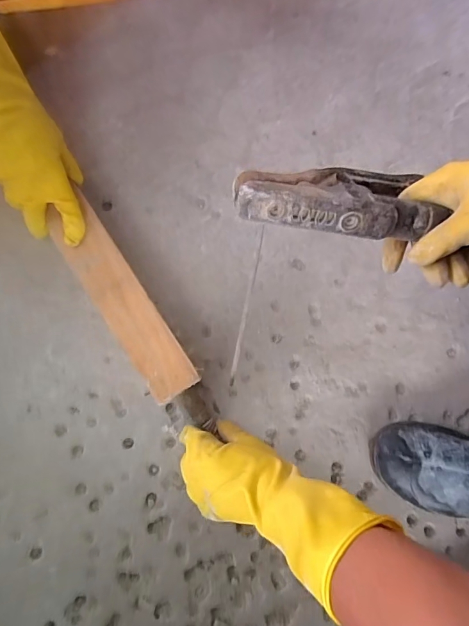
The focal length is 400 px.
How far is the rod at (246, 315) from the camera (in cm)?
42.0
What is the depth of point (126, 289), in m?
0.477
